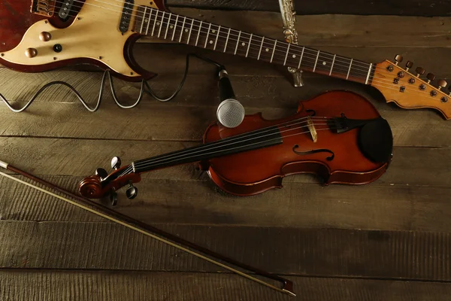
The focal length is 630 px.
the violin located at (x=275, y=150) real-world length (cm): 58.9
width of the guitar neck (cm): 4.5
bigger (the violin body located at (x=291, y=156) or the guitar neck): guitar neck
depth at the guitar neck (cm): 124.8
